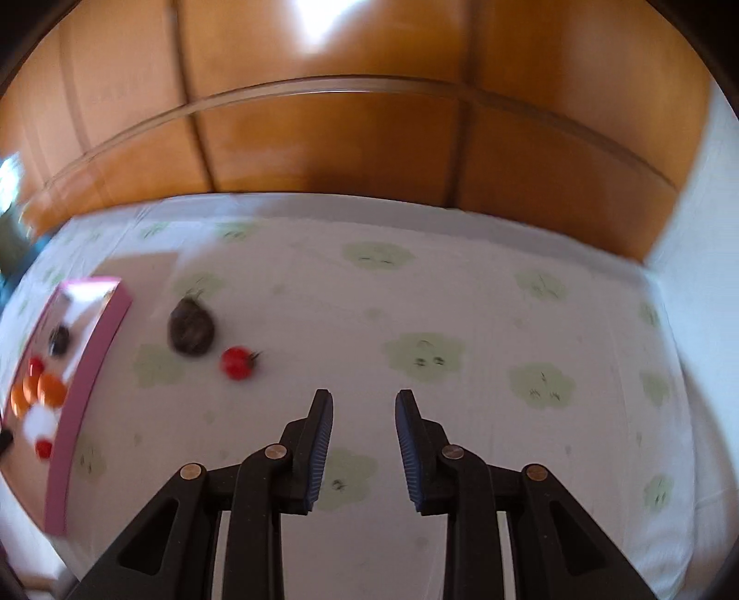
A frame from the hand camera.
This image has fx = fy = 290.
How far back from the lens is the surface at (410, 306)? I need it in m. 0.244
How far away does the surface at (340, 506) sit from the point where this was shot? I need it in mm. 152
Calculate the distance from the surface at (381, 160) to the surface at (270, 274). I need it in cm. 20.7
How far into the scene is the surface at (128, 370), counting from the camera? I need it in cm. 19.9
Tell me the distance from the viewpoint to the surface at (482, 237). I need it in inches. 11.9
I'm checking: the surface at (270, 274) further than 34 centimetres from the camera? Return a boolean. False
